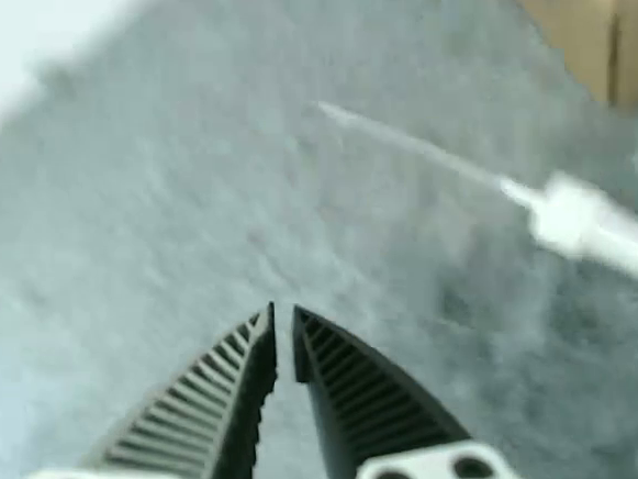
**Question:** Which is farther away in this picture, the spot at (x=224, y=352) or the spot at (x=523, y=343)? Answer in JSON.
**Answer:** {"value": "spot at (x=523, y=343)"}

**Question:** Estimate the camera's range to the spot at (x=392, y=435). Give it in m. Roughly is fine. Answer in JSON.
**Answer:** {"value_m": 0.08}

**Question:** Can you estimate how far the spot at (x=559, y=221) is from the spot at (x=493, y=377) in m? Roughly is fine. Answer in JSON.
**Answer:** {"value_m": 0.06}

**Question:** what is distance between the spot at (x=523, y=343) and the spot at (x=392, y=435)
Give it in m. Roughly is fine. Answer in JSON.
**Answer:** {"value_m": 0.12}

